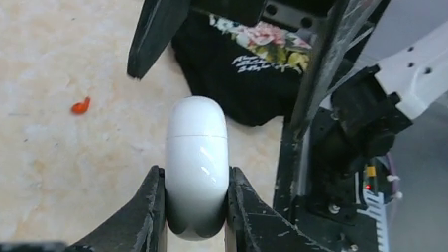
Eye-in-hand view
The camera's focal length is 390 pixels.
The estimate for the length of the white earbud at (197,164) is 2 in.
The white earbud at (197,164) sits 4 in from the camera.
